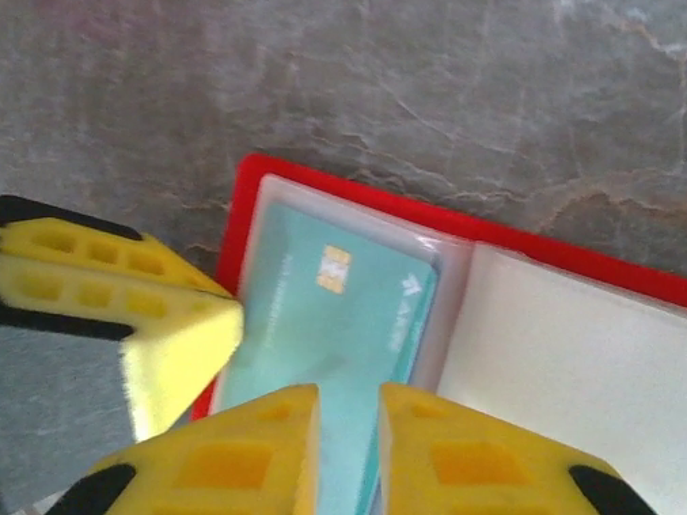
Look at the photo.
**the depth at the teal credit card? Report lengths in millimeters. Just the number.**
136

**What lateral offset do the fingertips have to make up to be aligned with the teal credit card? Report lengths in millimeters.**
4 left

